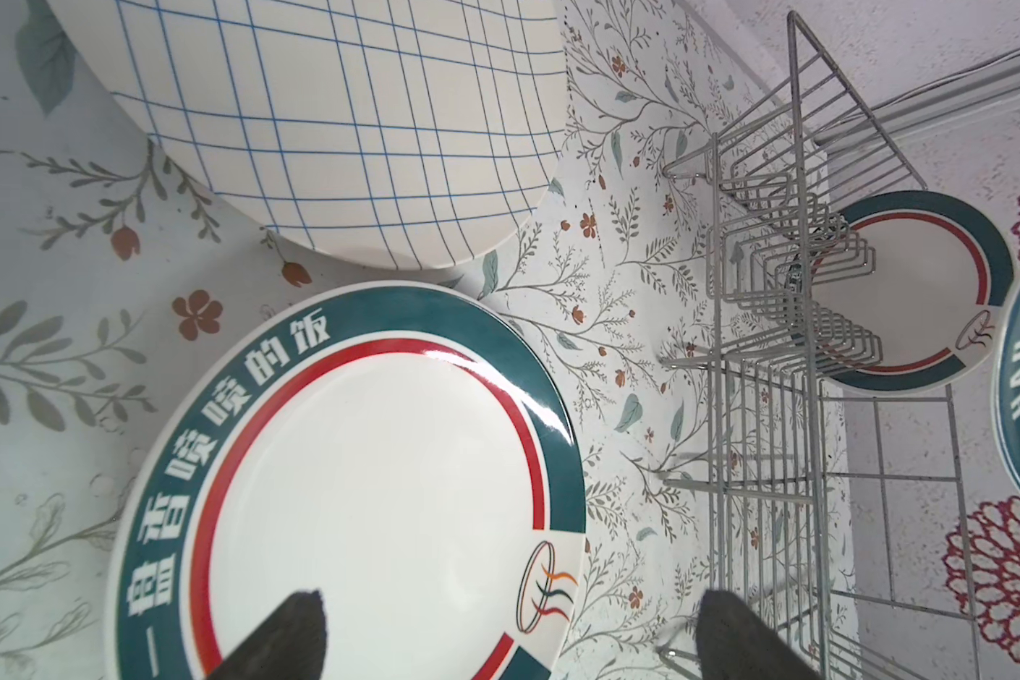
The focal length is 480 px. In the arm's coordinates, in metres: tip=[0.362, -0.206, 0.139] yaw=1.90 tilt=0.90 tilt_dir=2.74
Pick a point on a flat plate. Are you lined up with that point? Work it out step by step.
Flat plate: pixel (354, 511)
Going straight down, the gripper lands at: (312, 518)
Gap right in the picture ≈ 0.018 m
Gap up in the picture ≈ 0.000 m
Picture right, in the arm's axes = (cos(yaw), sin(yaw)) = (cos(1.90), sin(1.90)) = (-0.323, 0.946)
Picture up, in the arm's axes = (-sin(yaw), cos(yaw)) = (-0.946, -0.323)
Move = gap right · picture right + gap up · picture up = 0.018 · (-0.323, 0.946) + 0.000 · (-0.946, -0.323) = (-0.006, 0.017) m
Goal = tip + move = (0.362, -0.206) + (-0.006, 0.017) = (0.356, -0.189) m
Length of the move = √((-0.006)² + 0.017²) = 0.018 m
Lined up (within 0.02 m)? 0.018 < 0.02, so yes
